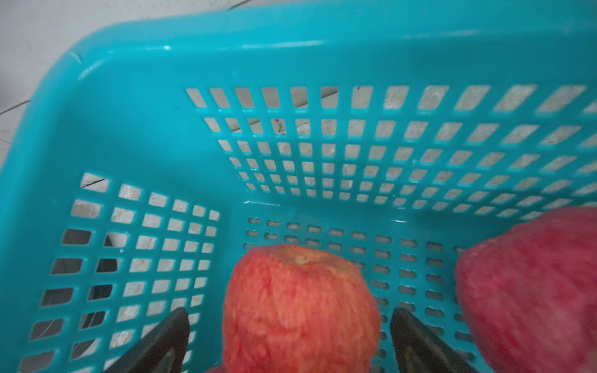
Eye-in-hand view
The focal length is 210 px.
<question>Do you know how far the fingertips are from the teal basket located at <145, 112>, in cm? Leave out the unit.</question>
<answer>10.5</answer>
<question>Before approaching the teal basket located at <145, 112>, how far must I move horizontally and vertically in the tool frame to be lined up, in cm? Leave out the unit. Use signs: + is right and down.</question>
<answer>-6.4, -7.7</answer>
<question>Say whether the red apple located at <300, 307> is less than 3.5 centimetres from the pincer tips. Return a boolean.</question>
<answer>true</answer>
